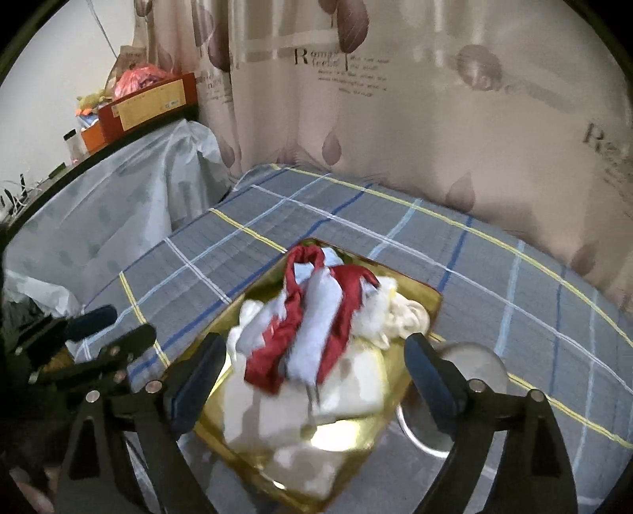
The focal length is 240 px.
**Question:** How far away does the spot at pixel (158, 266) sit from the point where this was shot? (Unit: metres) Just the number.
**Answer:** 0.339

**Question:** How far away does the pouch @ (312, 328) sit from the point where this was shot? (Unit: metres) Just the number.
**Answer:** 0.140

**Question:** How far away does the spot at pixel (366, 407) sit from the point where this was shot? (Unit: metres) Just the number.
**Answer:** 0.168

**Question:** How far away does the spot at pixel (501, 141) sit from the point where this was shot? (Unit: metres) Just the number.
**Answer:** 0.250

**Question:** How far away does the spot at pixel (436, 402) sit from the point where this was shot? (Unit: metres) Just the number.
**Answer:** 0.072

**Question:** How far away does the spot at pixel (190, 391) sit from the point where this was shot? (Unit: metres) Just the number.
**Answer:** 0.071

